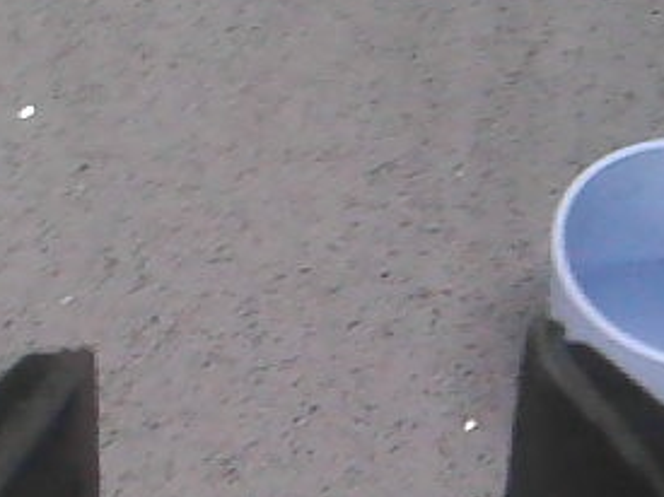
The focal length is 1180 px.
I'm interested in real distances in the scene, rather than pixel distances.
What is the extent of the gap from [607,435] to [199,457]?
32.2cm

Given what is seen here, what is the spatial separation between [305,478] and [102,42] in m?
0.243

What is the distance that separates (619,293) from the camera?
1.288 feet

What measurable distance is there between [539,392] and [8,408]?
4.8cm

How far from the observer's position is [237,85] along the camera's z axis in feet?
1.706

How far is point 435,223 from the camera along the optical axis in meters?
0.466

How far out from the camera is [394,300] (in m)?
0.444

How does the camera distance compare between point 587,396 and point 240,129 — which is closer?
point 587,396

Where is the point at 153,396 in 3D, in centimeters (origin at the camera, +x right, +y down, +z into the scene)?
(-6.3, 5.2, 42.4)

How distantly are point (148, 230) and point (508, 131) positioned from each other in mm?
154

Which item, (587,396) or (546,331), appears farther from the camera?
(546,331)

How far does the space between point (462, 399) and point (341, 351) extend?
0.047 m

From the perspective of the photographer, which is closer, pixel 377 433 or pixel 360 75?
pixel 377 433

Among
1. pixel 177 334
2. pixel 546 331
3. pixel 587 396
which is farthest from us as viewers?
pixel 177 334

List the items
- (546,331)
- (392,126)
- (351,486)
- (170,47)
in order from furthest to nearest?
1. (170,47)
2. (392,126)
3. (351,486)
4. (546,331)

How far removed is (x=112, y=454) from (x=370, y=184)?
0.149 meters

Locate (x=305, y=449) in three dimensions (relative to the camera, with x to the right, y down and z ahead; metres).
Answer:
(-0.009, 0.068, 0.408)

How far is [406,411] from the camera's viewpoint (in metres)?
0.415

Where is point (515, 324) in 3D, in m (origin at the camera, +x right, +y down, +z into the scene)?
(0.066, 0.027, 0.435)

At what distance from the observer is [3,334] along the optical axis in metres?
0.444

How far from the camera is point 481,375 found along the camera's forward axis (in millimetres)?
423

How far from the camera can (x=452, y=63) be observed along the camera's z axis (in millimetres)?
521

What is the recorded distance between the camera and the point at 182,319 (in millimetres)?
443
